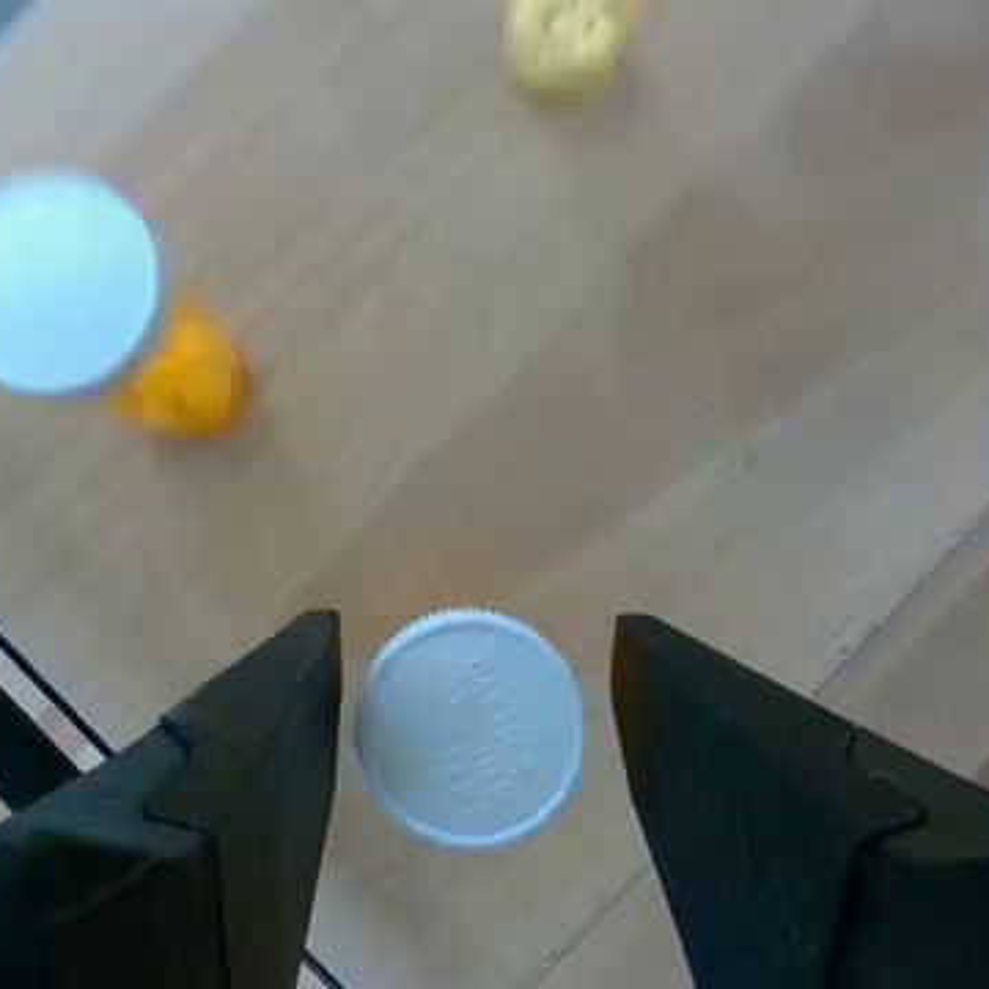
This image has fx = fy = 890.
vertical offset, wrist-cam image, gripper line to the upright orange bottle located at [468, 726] down by 0.003 m
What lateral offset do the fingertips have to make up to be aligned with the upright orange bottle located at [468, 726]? left by 0.004 m
